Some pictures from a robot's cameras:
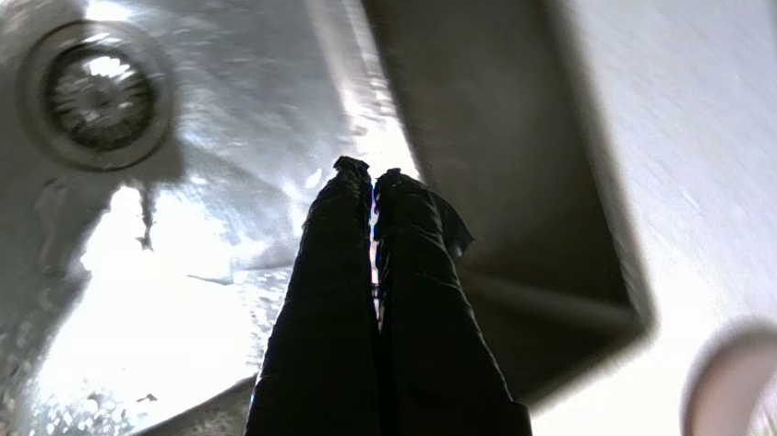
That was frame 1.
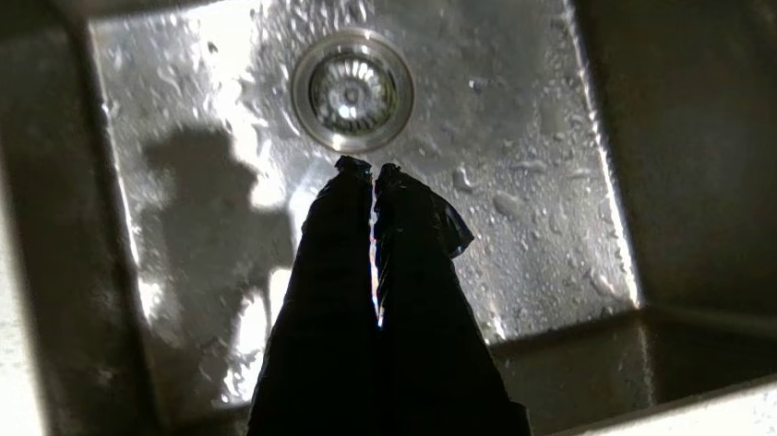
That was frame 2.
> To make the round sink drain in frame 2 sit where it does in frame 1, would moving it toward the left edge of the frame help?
yes
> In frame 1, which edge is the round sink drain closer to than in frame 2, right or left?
left
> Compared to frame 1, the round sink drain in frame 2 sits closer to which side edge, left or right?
right
